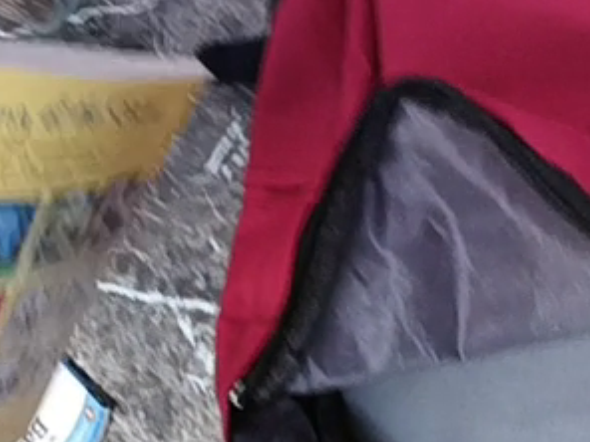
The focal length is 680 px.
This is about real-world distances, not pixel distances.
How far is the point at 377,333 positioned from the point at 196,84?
0.136m

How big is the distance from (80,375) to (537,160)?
357 mm

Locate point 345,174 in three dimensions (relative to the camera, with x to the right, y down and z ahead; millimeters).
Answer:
(18, -17, 243)

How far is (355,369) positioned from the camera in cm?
28.6

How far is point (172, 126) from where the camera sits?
0.670 feet

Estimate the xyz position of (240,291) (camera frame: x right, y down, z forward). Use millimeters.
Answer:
(-28, 36, 346)

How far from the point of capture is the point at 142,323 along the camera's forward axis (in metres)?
0.440

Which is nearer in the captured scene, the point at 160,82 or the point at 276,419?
the point at 160,82

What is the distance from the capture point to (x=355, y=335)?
0.920ft

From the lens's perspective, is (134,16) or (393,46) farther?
(134,16)

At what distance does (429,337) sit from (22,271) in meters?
0.176

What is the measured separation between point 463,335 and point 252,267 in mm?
116

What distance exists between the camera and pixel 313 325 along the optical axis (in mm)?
270

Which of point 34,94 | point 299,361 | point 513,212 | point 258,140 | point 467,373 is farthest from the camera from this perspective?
point 258,140

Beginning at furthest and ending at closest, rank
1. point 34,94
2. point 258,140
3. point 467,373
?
point 258,140, point 467,373, point 34,94

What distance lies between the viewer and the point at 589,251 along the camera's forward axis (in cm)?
24.9

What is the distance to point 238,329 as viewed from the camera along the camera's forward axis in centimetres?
33.3

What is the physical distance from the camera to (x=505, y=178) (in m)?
0.244

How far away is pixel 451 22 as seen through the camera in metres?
0.339

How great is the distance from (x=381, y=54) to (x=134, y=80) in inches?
8.23

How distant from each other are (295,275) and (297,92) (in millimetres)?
168

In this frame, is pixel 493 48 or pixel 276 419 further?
pixel 493 48

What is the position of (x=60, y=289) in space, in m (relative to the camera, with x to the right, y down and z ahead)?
(-0.076, 0.022, 0.212)
